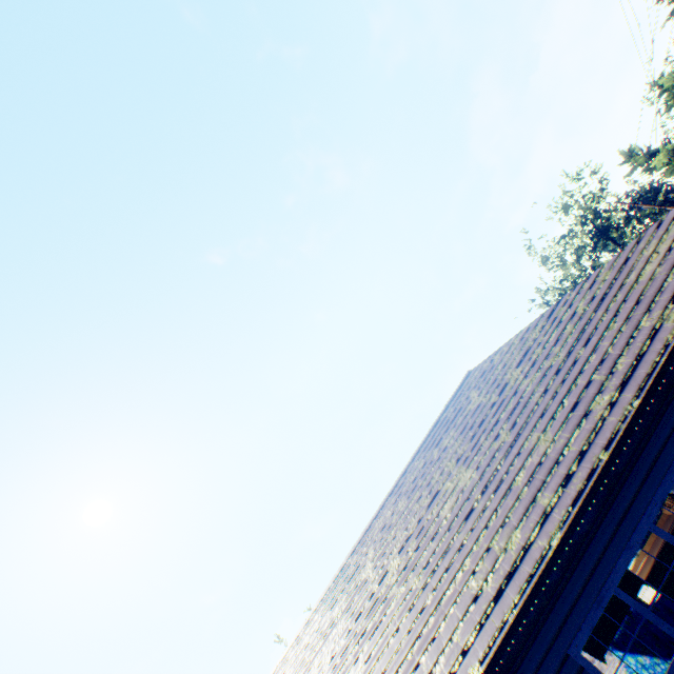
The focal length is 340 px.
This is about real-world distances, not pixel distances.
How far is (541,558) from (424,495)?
4.40 m

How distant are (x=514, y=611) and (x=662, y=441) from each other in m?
3.09

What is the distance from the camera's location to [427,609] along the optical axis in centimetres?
604

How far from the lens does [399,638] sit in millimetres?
6203

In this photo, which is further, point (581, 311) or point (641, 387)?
point (581, 311)

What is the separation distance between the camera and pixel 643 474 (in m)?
4.62

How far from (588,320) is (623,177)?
29.3m

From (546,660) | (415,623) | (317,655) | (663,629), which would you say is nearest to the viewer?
(663,629)

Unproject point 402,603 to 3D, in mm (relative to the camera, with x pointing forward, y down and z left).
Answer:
(6773, 5366, -1323)

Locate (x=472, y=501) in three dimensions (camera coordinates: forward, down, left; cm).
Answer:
(684, 334, -275)

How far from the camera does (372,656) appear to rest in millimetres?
6590

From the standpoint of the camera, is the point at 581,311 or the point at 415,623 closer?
the point at 415,623

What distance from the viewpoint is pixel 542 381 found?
727 centimetres

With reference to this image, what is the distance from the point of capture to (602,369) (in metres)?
5.87

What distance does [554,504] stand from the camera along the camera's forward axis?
4988 mm

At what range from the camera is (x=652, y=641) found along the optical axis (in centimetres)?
1013

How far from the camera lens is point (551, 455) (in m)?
5.68

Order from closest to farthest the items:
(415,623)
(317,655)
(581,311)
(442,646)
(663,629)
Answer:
(663,629) → (442,646) → (415,623) → (581,311) → (317,655)

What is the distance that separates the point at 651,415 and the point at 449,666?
454 cm

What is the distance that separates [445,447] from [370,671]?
513 centimetres

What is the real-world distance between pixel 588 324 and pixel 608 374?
1.82 metres

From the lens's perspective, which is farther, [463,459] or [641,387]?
[463,459]

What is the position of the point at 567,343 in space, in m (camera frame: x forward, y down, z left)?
(7.35, 0.15, -5.02)
